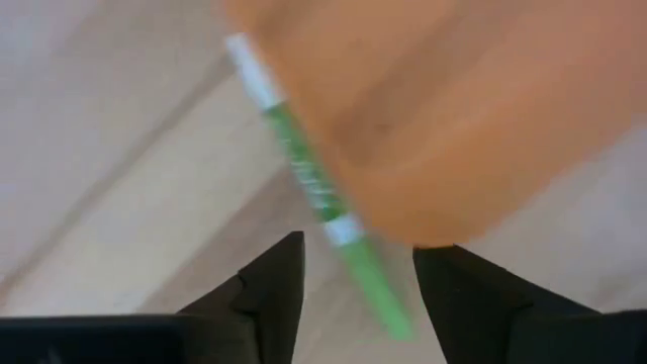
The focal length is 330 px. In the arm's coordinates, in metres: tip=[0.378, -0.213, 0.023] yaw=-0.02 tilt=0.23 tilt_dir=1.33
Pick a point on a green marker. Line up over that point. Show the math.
Green marker: pixel (347, 234)
Spot straight below the gripper: (348, 224)
Offset right in the picture ≈ 0.000 m
Offset up in the picture ≈ -0.004 m
Picture right, in the arm's axes = (cos(yaw), sin(yaw)) = (cos(-0.02), sin(-0.02)) = (1.000, -0.020)
Picture up, in the arm's axes = (-sin(yaw), cos(yaw)) = (0.020, 1.000)
Move = offset right * picture right + offset up * picture up = 0.000 * (1.000, -0.020) + (-0.004) * (0.020, 1.000) = (0.000, -0.004) m
Target = tip + move = (0.378, -0.213) + (0.000, -0.004) = (0.378, -0.217) m
Distance to move = sqrt(0.000^2 + (-0.004)^2) = 0.004 m
Lined up before moving (within 0.02 m)? 0.004 < 0.02, so yes
